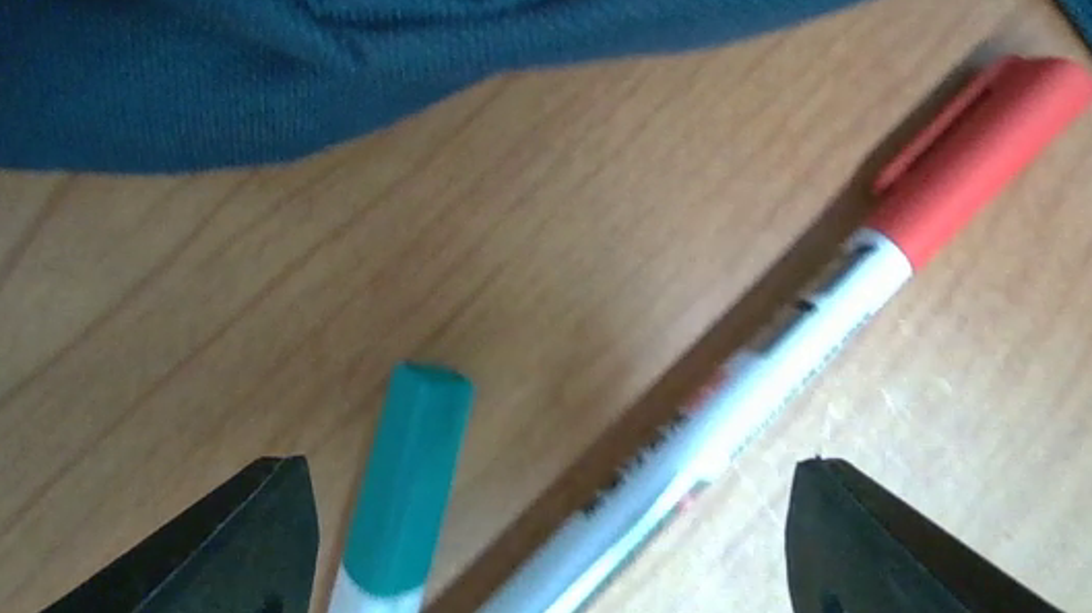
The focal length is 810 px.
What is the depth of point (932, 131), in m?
0.13
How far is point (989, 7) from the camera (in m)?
0.13
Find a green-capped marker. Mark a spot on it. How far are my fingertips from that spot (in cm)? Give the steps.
Where the fingertips would meet: at (553, 507), depth ≈ 9.5 cm
Green-capped marker: at (401, 512), depth ≈ 11.3 cm
Ahead = object depth − fingertip depth = 11.3 − 9.5 = 1.8 cm
Right of the fingertips ≈ -2.1 cm
Down from the fingertips ≈ 0.7 cm
Distance = √(ahead² + right² + down²) = √(1.8² + (-2.1)² + 0.7²) = 2.9 cm
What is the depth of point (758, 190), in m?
0.13
